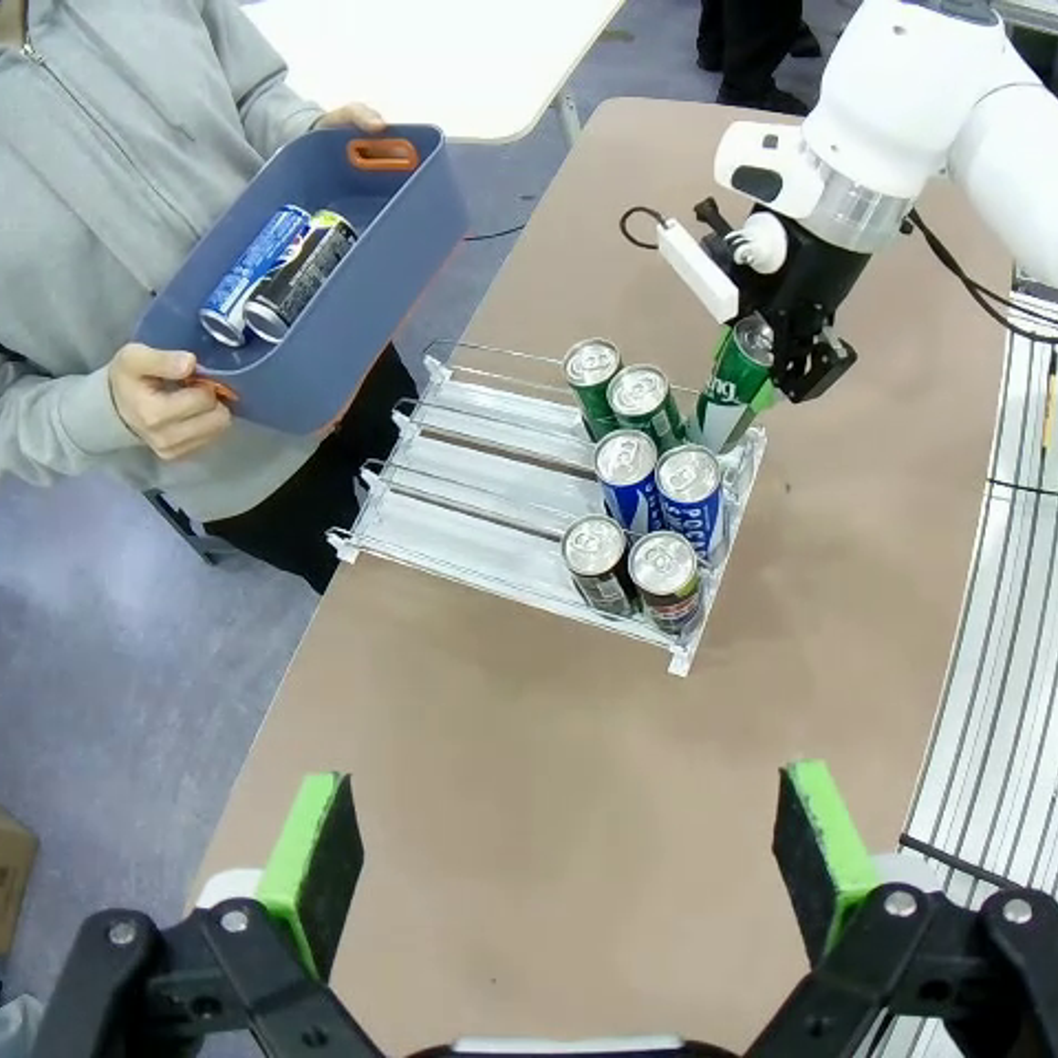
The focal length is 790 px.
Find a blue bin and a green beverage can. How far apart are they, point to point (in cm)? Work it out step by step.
Blue bin: at (325, 362), depth ≈ 57.0 cm
Green beverage can: at (735, 395), depth ≈ 62.0 cm
Difference in the image plane ≈ 31.7 cm
Depth difference = 62.0 − 57.0 = 5.0 cm
Total distance = √(difference in the image plane² + depth difference²) = √(31.7² + 5.0²) = 32.1 cm
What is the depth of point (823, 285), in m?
0.492
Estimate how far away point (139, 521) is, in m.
2.066
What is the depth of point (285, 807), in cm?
70.5
